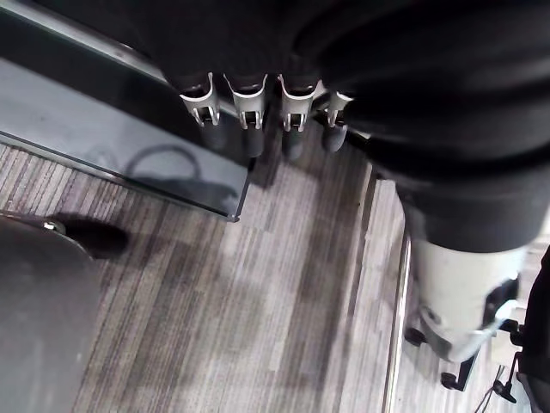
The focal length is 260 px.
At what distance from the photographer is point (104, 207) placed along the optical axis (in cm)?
52.9

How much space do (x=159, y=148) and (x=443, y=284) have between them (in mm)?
476

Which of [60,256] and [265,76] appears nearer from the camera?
[265,76]

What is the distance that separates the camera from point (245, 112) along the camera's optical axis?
0.453ft

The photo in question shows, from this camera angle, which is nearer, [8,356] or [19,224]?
[8,356]

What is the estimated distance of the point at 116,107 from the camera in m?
0.429

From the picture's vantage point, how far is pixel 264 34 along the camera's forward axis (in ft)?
0.218

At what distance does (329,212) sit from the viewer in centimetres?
81.7

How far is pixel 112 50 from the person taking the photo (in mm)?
428

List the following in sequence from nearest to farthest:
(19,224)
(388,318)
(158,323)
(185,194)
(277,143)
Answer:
(19,224), (185,194), (158,323), (277,143), (388,318)

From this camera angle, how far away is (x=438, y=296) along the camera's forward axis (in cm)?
9.9

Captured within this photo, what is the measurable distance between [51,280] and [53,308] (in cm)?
1.5

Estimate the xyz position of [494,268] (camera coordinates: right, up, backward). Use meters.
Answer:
(0.065, -0.016, -0.080)

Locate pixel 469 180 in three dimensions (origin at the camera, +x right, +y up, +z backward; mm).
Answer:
(44, 8, -61)

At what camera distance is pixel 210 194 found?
0.493 m

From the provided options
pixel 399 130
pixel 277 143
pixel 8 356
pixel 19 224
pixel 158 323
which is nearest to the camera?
pixel 399 130

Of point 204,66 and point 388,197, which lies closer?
point 204,66

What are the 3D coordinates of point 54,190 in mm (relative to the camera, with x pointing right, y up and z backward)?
(-431, 48, -493)

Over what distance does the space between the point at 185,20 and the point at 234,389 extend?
0.737 meters

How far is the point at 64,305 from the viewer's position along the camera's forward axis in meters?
0.155

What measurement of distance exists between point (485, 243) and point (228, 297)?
0.626m

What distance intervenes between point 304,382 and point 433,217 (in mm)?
798

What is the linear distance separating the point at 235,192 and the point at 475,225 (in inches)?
18.60
